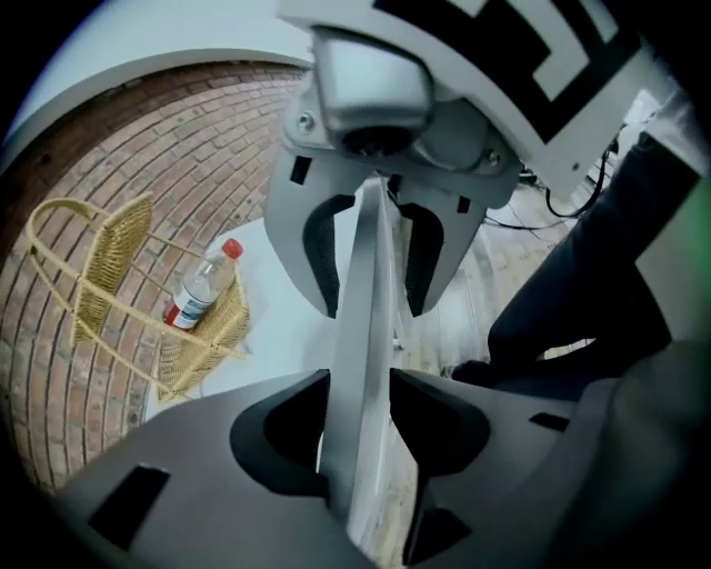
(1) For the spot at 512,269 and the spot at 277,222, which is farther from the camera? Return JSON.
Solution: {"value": "spot at 512,269"}
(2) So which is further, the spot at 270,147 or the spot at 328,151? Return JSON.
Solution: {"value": "spot at 270,147"}
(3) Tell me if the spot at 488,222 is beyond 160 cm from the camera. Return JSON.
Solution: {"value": false}
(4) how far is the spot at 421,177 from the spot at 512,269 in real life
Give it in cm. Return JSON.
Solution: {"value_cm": 124.3}
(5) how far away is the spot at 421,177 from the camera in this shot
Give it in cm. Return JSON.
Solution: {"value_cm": 7.0}
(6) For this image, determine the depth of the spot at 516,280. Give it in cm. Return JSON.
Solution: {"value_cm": 82.3}
